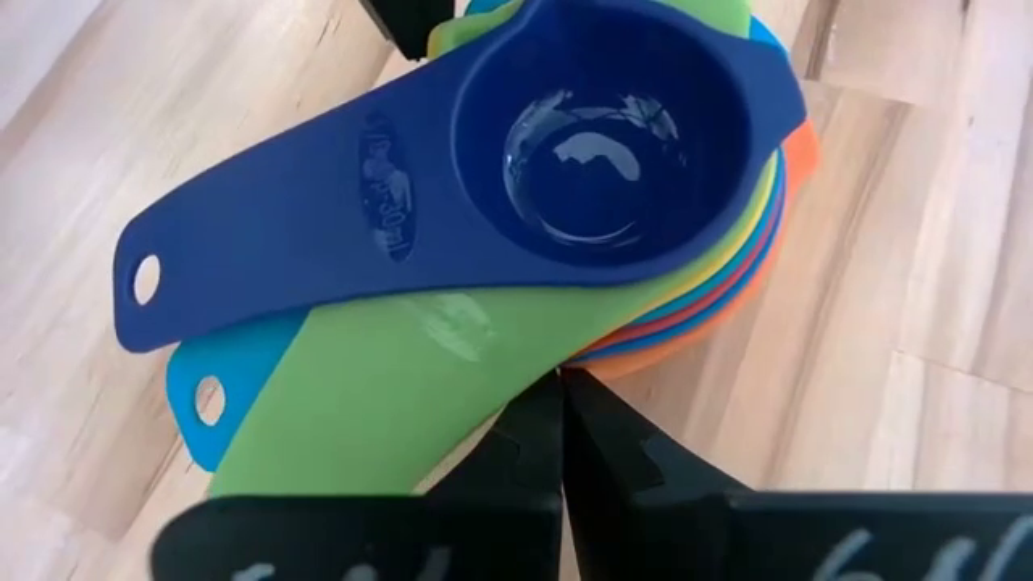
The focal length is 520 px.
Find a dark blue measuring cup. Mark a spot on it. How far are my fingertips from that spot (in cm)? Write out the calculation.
Where the fingertips would meet: pixel (562, 383), depth ≈ 10.9 cm
Dark blue measuring cup: pixel (546, 163), depth ≈ 9.2 cm
Ahead = object depth − fingertip depth = 9.2 − 10.9 = -1.7 cm
Right of the fingertips ≈ -0.4 cm
Down from the fingertips ≈ -4.2 cm
Total distance = √(ahead² + right² + down²) = √((-1.7)² + (-0.4)² + (-4.2)²) = 4.5 cm
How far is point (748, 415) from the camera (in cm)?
14.2
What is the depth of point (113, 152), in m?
0.200
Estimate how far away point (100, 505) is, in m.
0.156
